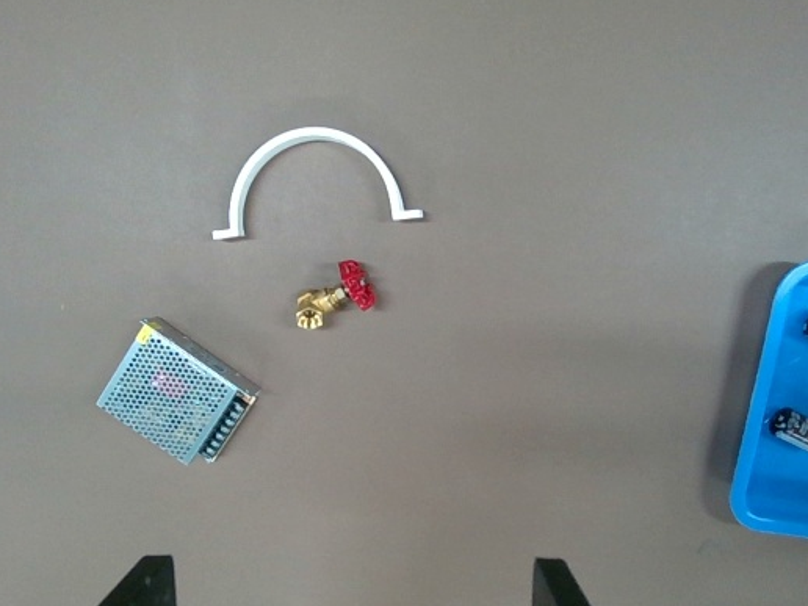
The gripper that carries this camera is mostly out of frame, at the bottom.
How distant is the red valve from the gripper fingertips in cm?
41.3 cm.
